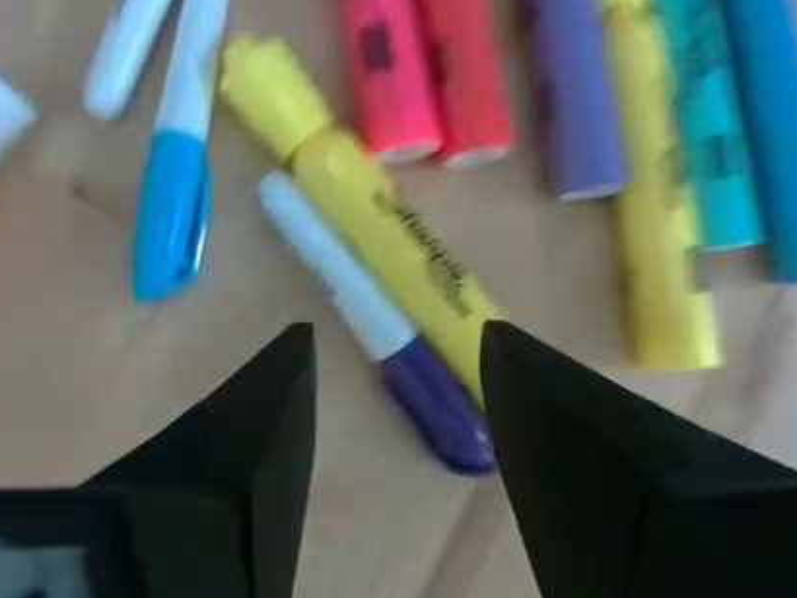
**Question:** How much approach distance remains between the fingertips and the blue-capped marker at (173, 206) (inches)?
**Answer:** About 1.5 in

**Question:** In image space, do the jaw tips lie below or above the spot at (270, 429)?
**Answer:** Above

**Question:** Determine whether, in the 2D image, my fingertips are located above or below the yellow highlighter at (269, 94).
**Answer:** Below

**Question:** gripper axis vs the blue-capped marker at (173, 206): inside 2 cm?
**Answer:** Nope

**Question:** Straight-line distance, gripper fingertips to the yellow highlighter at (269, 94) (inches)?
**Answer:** About 2.9 in

